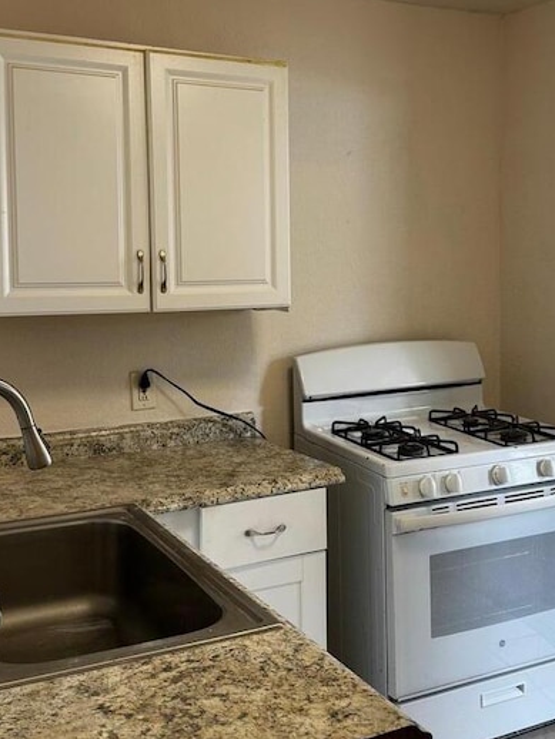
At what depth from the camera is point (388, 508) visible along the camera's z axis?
2.50 meters

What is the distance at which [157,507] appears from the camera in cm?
218

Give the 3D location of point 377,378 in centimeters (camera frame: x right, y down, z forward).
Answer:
(35, 3, 309)

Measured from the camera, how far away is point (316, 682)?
1.26m

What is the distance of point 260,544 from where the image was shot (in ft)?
7.79

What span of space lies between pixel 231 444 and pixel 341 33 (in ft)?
4.82

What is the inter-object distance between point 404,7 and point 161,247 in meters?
1.41

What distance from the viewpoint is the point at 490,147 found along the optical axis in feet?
11.0

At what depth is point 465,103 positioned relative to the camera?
3276 millimetres

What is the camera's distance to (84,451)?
8.82ft

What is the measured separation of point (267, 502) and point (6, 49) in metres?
1.36

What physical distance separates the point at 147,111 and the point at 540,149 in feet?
5.10

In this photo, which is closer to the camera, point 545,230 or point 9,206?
point 9,206

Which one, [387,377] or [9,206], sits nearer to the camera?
[9,206]

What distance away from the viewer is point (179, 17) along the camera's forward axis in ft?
8.94

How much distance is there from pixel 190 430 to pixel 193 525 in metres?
0.60

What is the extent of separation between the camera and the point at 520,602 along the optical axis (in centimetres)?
270

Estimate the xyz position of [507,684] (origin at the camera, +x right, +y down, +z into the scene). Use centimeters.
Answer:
(69, 94, 270)

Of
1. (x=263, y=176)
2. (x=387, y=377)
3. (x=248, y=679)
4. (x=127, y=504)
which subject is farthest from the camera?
(x=387, y=377)

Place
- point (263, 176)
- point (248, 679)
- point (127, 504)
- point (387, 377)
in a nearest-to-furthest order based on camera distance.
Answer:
1. point (248, 679)
2. point (127, 504)
3. point (263, 176)
4. point (387, 377)

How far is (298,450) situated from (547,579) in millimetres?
882

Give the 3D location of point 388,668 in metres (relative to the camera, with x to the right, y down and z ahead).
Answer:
(0.32, 0.84, 2.56)

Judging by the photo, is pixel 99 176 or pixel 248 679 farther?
pixel 99 176
